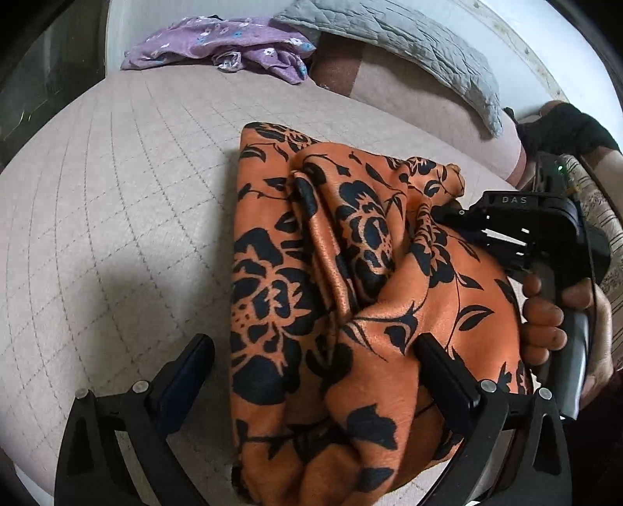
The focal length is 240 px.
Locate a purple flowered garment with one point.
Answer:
(218, 43)

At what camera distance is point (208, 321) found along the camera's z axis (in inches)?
4.66

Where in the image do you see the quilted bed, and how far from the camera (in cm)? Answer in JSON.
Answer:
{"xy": [117, 202], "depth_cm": 13.5}

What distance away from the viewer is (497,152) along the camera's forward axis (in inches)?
19.73

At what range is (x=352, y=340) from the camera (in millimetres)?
77

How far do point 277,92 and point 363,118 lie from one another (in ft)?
0.494

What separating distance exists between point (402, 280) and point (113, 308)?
151 millimetres

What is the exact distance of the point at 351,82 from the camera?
0.416 m

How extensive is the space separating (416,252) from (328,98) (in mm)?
400

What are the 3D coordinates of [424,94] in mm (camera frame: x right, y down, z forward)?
(277, -421, 414)

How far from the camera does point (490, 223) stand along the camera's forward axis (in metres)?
0.156

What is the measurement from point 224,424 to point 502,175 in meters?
0.913

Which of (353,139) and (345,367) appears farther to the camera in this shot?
(353,139)

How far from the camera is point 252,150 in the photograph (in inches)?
5.47

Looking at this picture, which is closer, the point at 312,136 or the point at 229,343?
the point at 229,343

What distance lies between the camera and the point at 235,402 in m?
0.067

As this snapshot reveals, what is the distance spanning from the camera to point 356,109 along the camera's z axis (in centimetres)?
36.9

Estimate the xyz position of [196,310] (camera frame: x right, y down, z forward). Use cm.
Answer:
(-6.1, 2.2, 11.9)
